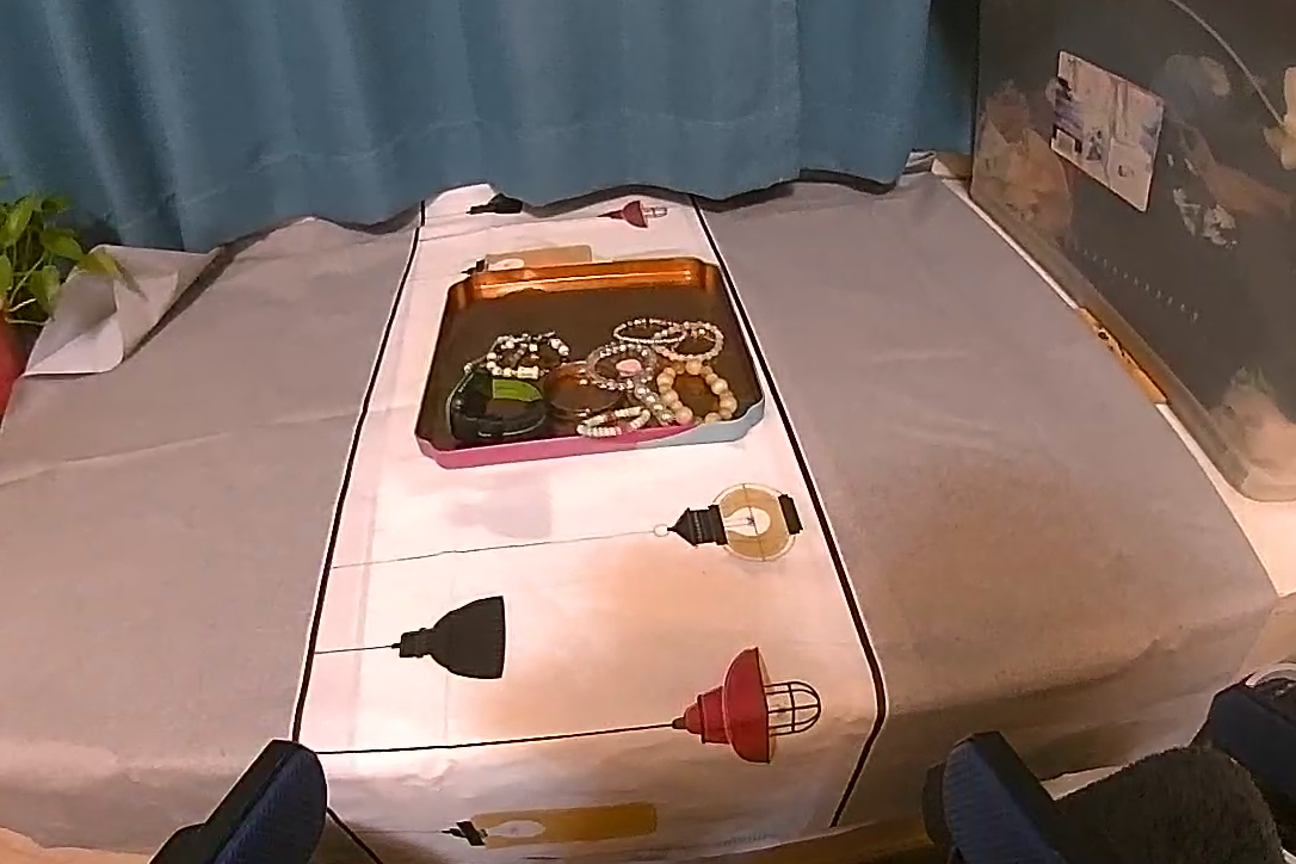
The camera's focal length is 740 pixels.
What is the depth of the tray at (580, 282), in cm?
61.5
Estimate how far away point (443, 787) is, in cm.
37.6
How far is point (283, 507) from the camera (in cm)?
49.9
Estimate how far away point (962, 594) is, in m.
0.415
